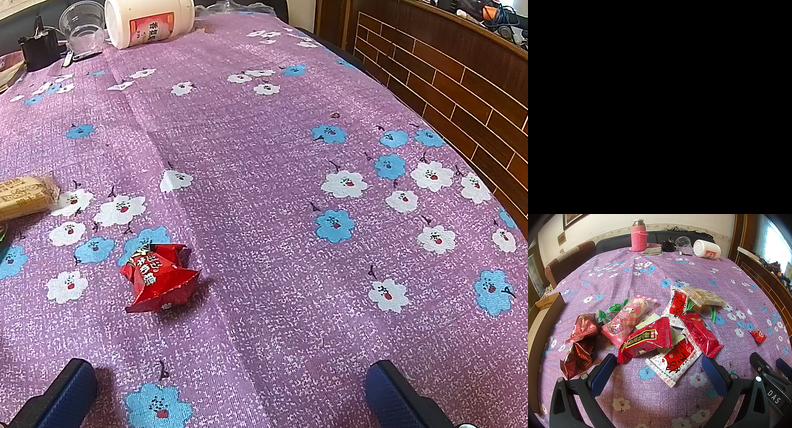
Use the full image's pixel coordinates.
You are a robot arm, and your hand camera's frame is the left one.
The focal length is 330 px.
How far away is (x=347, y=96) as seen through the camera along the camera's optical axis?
0.24 m

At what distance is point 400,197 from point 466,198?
0.04m

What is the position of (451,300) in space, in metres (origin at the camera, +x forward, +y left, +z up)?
(0.128, -0.087, -0.036)

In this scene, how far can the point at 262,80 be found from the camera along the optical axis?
26.8cm

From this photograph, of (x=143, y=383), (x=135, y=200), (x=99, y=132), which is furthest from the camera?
(x=99, y=132)

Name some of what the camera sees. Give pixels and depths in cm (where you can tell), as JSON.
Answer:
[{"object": "purple floral tablecloth", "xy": [262, 168], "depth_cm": 18.8}, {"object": "small red candy", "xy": [158, 276], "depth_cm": 10.9}, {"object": "wooden cabinet", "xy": [501, 125]}]

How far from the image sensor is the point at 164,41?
0.38 meters

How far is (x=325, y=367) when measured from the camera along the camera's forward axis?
4.19 inches

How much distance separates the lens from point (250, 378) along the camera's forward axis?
0.10m

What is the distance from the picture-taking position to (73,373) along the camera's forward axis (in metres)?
0.08

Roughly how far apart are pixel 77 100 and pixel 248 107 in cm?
16.6

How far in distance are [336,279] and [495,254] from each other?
0.299ft

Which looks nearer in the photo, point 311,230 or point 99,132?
point 311,230

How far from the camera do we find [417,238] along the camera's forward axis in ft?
0.51

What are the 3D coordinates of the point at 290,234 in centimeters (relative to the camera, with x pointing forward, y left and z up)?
(15.2, -1.2, -1.0)

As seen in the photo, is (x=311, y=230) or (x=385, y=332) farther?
(x=311, y=230)

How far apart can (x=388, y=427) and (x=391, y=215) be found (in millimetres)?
111

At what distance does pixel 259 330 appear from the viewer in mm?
116
